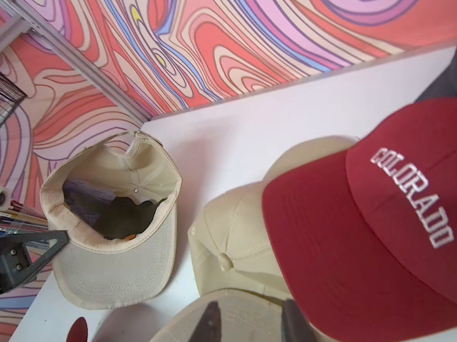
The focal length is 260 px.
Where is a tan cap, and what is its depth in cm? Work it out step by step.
Position in the image: (114, 273)
Edges: (102, 142), (132, 304)
Size in pixels = sqrt((132 - 102)**2 + (304 - 142)**2) = 165 px
Actual size ~ 24.5 cm
Distance = focal length * actual size / size in pixels = 260 * 24.5 / 165 = 38.6 cm
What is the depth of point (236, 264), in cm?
24.6
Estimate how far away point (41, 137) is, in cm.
69.6
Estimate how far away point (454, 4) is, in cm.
34.2
